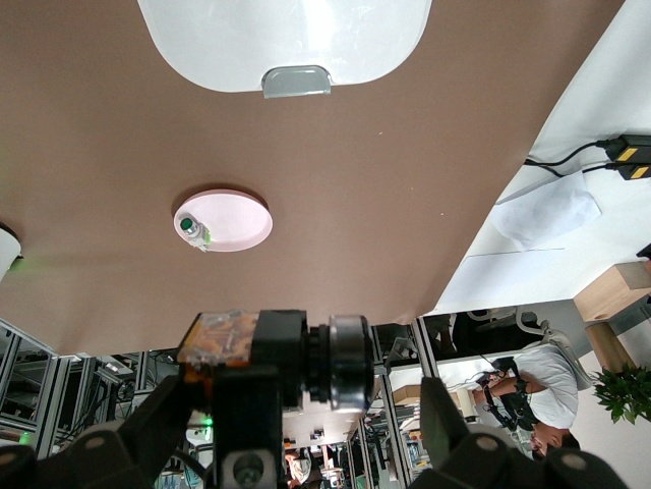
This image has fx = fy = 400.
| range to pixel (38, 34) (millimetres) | 445 |
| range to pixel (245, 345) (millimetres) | 141 |
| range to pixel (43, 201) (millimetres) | 658 |
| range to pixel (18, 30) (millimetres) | 439 |
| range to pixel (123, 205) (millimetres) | 691 |
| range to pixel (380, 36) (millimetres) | 345 |
